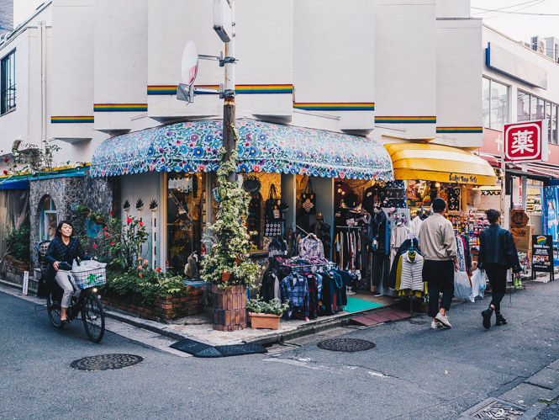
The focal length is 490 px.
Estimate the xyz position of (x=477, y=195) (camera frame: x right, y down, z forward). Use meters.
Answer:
(5.97, -0.43, 14.81)

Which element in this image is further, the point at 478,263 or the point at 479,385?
the point at 478,263

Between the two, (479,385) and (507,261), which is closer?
(479,385)

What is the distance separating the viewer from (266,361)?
22.2 feet

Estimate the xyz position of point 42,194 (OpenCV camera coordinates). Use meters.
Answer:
(-6.45, -0.43, 13.34)

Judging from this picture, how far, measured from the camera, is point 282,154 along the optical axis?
345 inches

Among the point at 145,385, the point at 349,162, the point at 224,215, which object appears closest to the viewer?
the point at 145,385

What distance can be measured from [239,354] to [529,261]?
11209 mm

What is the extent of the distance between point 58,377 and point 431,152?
30.4ft

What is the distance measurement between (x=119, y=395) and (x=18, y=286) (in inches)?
389

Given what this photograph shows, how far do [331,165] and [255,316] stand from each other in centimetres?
330

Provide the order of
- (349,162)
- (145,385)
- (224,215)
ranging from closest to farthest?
(145,385)
(224,215)
(349,162)

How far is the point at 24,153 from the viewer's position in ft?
51.3

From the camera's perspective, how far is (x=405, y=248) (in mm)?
9859

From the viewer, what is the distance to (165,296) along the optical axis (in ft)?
28.5

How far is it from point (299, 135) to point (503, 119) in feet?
38.3

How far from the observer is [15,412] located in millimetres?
4863

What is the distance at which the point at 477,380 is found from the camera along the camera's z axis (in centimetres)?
598

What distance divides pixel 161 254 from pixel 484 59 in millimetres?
12563

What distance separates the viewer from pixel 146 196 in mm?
10633

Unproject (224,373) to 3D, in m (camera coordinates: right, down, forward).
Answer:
(-0.70, 2.05, 6.16)

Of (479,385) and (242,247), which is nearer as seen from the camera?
(479,385)

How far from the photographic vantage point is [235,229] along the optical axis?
8211 millimetres
